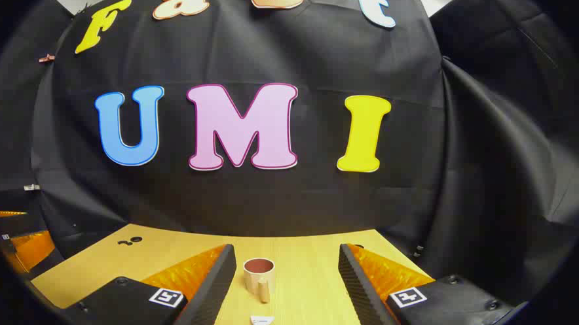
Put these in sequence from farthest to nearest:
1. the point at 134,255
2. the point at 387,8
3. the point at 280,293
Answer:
the point at 387,8 > the point at 134,255 > the point at 280,293

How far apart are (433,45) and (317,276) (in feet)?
3.600

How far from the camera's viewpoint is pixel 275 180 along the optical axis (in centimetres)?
70.7

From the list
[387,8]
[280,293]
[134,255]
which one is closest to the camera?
[280,293]

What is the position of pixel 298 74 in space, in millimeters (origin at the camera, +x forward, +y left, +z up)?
(634, -32, 323)

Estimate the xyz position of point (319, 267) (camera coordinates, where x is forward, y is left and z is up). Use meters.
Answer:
(0.572, -0.094, -0.365)

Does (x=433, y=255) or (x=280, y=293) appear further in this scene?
(x=433, y=255)

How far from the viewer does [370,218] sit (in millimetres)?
793

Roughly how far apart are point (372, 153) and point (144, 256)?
2.988 feet

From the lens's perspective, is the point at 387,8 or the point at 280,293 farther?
the point at 387,8

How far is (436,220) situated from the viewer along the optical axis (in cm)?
65.8

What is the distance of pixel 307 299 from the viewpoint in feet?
1.378

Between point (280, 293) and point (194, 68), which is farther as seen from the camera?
point (194, 68)

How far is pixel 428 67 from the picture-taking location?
25.64 inches

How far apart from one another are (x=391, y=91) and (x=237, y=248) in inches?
33.52

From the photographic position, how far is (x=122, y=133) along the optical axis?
582 mm

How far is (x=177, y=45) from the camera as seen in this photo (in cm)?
54.8

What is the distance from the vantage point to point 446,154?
0.658 m

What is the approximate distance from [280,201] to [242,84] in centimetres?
46.9

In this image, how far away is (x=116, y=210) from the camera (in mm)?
695

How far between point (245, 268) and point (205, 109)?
0.533 m

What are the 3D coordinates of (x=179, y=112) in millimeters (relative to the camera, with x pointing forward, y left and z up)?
(603, 359, 182)

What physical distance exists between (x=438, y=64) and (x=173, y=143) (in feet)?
3.612
